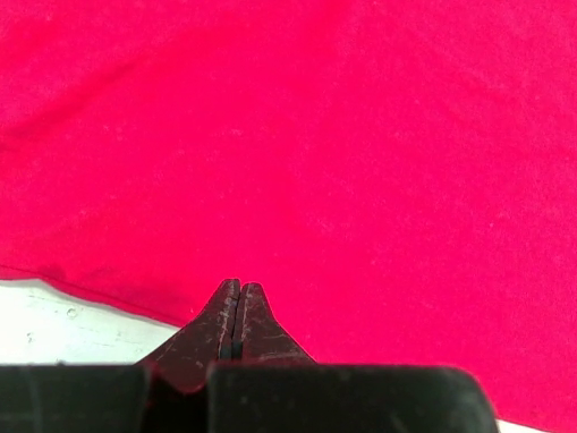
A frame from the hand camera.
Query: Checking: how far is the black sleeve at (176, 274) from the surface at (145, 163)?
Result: Not found.
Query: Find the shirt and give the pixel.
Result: (302, 136)
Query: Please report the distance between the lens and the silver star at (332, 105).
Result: Not in frame.
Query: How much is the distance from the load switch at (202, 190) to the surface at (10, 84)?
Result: Load switch not found.
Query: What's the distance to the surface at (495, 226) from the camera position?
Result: 23.5 centimetres.
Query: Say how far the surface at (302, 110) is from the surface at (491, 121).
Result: 9.9 centimetres.
